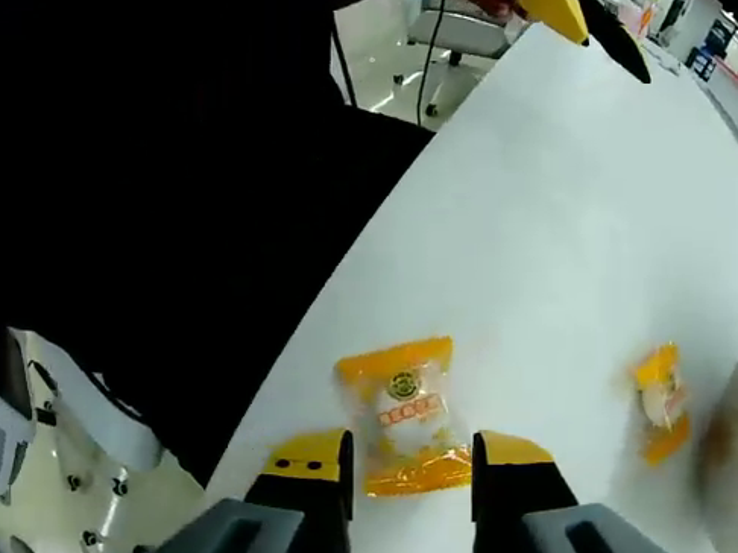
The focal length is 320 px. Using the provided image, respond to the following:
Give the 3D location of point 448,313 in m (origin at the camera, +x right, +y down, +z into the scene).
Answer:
(0.053, 0.025, 0.209)

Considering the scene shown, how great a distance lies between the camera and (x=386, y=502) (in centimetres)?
12.8

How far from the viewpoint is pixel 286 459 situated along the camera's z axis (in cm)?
8.5

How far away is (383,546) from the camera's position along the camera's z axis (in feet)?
0.365

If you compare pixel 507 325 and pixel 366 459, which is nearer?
pixel 366 459

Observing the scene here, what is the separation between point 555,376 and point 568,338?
1.46 inches

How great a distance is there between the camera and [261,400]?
16.2cm

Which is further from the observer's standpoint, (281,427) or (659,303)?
(659,303)

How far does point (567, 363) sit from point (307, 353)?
17.0 cm

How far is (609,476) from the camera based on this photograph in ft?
0.404

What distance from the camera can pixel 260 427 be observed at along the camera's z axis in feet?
0.497

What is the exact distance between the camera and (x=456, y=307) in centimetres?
21.2

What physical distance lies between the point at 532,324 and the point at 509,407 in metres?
0.069

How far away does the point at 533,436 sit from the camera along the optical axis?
0.485ft

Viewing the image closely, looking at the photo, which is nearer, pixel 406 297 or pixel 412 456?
pixel 412 456

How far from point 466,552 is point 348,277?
18.9 centimetres

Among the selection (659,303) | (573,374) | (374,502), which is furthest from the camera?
(659,303)

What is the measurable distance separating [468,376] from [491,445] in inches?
3.68

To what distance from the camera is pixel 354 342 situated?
7.53 inches

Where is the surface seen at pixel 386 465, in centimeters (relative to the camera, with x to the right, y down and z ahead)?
(0.6, 9.1, 13.6)

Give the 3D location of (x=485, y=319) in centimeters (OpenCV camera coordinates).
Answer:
(7.8, 3.0, 20.6)

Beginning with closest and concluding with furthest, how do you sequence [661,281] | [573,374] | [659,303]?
[573,374] < [659,303] < [661,281]

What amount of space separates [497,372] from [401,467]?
0.276 ft
